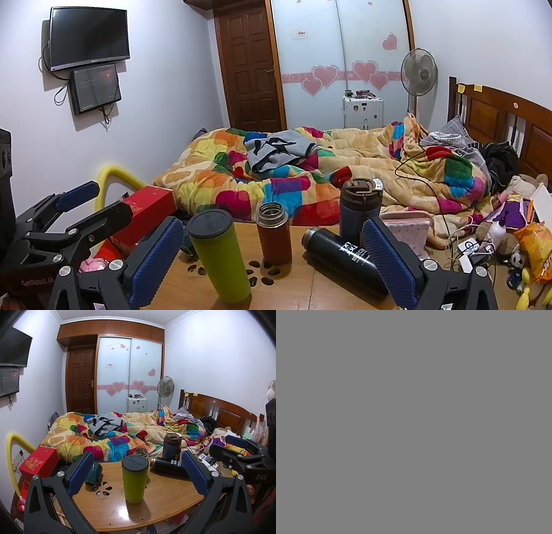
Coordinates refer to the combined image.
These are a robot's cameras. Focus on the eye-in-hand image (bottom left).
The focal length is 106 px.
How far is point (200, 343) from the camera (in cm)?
114.6
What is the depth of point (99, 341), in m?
1.678
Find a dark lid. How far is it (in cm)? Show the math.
Position in the image: (135, 463)
Endpoints: (121, 463), (148, 463)
Size in the image = 148 − 121 = 27 px
Real size ≈ 6.5 cm
Depth = focal length × real size ÷ size in the image = 106 × 6.5 ÷ 27 = 25.5 cm
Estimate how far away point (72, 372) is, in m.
2.228
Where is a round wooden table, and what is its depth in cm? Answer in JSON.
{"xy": [155, 504], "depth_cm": 27.6}
